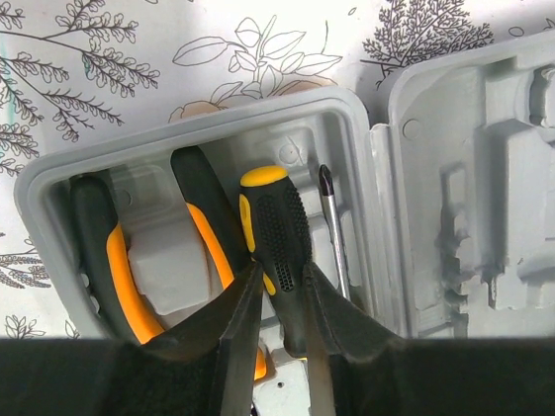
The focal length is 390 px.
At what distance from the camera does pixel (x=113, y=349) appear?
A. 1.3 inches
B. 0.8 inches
A
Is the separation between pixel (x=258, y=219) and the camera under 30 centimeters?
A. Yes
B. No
A
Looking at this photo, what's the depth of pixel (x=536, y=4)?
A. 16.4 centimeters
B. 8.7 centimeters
A
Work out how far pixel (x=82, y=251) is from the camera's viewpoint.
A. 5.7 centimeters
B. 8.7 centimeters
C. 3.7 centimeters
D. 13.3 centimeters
D
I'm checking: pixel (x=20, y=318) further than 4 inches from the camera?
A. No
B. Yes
B
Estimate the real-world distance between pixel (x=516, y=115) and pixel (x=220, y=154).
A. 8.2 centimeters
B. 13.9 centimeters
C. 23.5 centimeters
B
